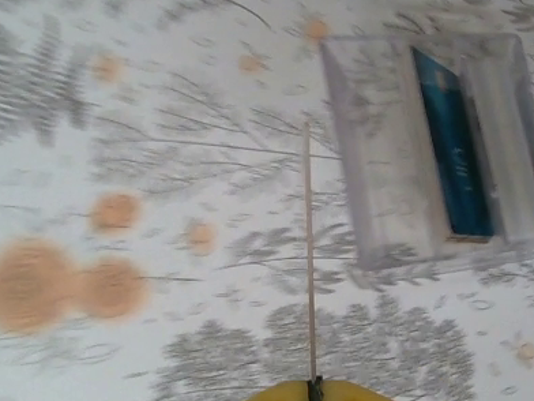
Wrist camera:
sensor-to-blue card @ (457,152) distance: 0.23m
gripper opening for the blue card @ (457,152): 0.02m
